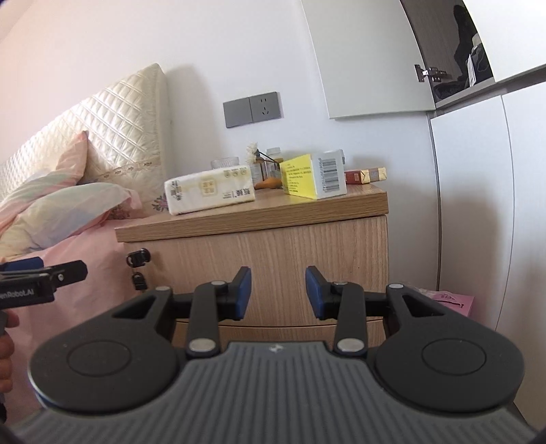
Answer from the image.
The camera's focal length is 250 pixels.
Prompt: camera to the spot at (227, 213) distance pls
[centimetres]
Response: 30.5 centimetres

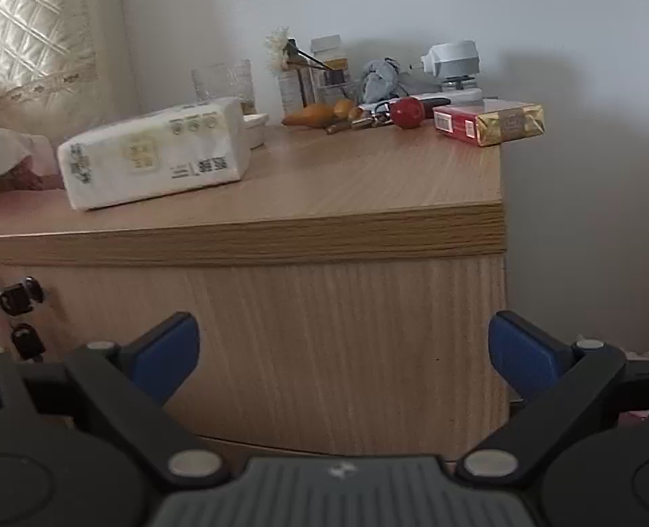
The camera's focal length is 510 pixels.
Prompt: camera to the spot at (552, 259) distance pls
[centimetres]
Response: 71.4 centimetres

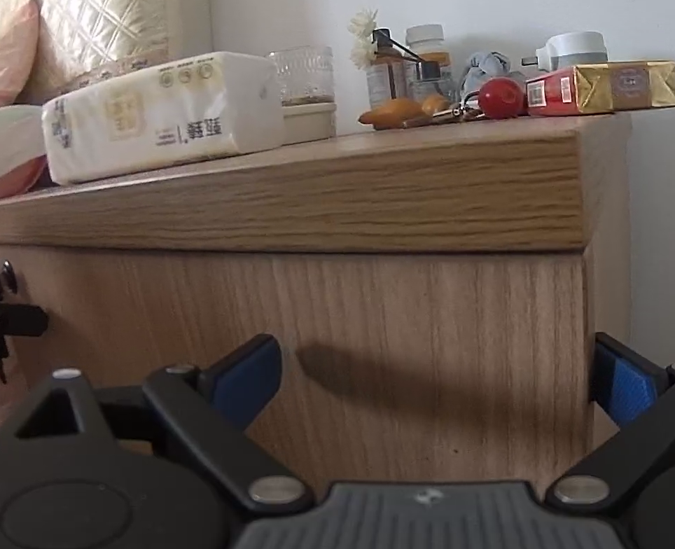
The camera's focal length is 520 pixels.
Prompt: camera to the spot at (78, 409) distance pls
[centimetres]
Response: 7.9 centimetres

